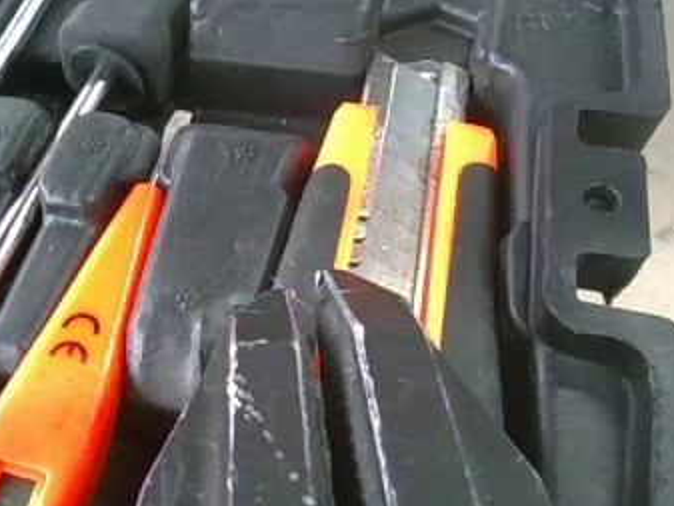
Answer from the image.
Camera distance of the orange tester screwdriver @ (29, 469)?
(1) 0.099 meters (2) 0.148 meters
1
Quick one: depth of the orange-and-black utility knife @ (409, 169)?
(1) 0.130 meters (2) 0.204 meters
1
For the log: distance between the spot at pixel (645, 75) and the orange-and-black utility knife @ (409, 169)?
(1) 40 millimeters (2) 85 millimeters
1
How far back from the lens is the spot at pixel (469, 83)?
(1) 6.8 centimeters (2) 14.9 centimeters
2
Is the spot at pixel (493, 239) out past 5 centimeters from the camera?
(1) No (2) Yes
2
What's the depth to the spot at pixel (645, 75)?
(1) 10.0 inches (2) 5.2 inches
2
